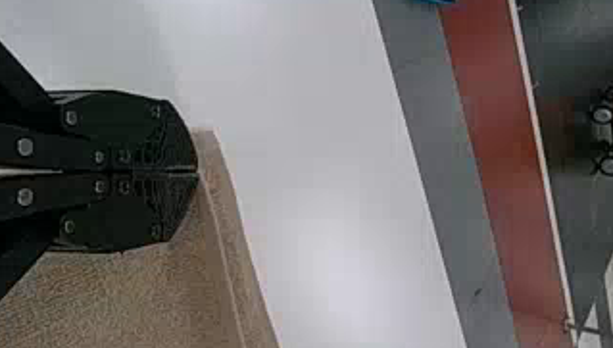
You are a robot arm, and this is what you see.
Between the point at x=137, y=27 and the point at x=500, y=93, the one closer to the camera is the point at x=137, y=27.
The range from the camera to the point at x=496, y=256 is 7.7 feet.
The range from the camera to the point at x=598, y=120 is 11.5 feet.
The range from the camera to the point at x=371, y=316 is 1.2 feet.
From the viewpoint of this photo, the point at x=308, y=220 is 1.1 feet away.
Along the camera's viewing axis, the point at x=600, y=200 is 12.4 feet out.
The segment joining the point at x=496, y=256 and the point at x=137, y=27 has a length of 8.1 feet.
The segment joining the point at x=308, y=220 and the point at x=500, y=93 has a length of 8.0 feet.
